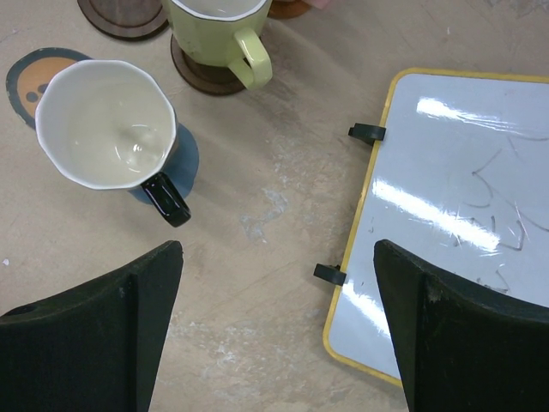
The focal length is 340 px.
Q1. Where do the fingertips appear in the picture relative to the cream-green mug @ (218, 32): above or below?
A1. below

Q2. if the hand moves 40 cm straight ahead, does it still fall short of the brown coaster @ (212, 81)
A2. no

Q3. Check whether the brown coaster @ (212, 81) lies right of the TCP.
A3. no

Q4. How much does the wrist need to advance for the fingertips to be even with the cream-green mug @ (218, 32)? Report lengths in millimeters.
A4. 162 mm

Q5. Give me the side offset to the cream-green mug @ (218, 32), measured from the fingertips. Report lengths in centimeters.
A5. 4.2 cm to the left

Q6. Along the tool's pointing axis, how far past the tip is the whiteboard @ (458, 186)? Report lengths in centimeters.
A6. 12.8 cm

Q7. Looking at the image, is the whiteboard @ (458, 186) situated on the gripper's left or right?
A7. right

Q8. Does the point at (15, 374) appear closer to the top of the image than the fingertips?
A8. no

